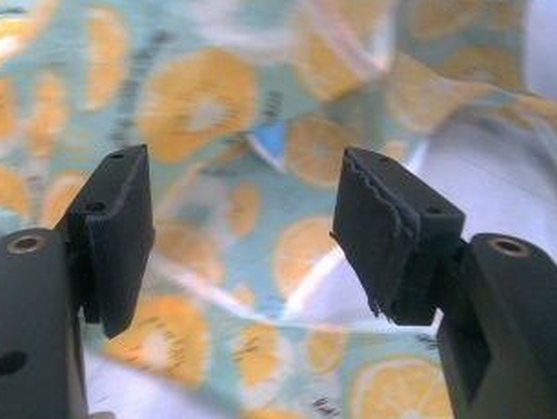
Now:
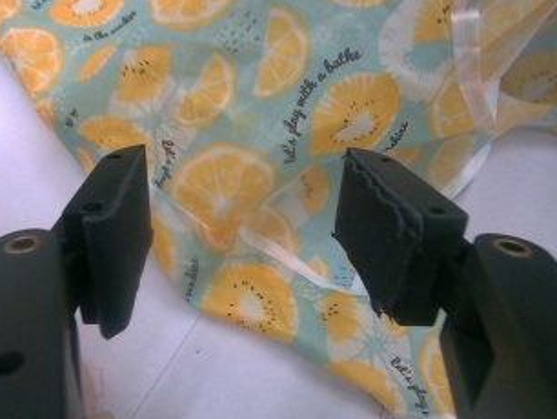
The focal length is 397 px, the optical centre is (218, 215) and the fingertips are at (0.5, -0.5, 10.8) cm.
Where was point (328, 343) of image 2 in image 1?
[241, 388]
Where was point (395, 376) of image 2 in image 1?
out of view
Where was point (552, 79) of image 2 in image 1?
[492, 71]
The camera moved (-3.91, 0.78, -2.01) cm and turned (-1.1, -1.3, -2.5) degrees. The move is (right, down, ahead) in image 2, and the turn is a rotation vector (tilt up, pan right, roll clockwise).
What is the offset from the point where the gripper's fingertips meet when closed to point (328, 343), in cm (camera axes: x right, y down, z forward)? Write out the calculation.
Same point in image 1: (241, 388)
Lens distortion: small
With the camera's turn undone = (241, 388) rotated by (1.1, 1.3, 2.5) degrees = (242, 380)
Disparity in x = 242 - 328 = -86 px
Pixels from centre = 242 - 218 = 24 px
Depth = (focal length * move right - pixels from centre * move ahead) / disparity = (397 * (-3.91) - 24 * (-2.01)) / (-86) = (-1552.27 - (-48.24)) / (-86) = -1504.03 / (-86) = 17.5 cm
Right of the camera = (x - centre x) * depth / focal length = (328 - 218) * 17.5 / 397 = 4.8 cm
Down from the camera = (y - centre y) * depth / focal length = (343 - 215) * 17.5 / 397 = 5.6 cm
Offset = (right, down, depth) - fingertips = (4.8, 5.6, 17.5) - (0.5, -0.5, 10.8) = (4.3, 6.1, 6.7) cm
Is that point where the fingertips would close? no
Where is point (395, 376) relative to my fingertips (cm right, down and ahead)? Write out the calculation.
Same point in image 1: out of view, so can't triangulate
Estimated depth: about 17.3 cm
Right of the camera = (x - centre x) * depth / focal length = (395 - 218) * 17.3 / 397 = 7.7 cm
Down from the camera = (y - centre y) * depth / focal length = (376 - 215) * 17.3 / 397 = 7.0 cm
Offset = (right, down, depth) - fingertips = (7.7, 7.0, 17.3) - (0.5, -0.5, 10.8) = (7.2, 7.5, 6.5) cm
Is that point where the fingertips would close? no
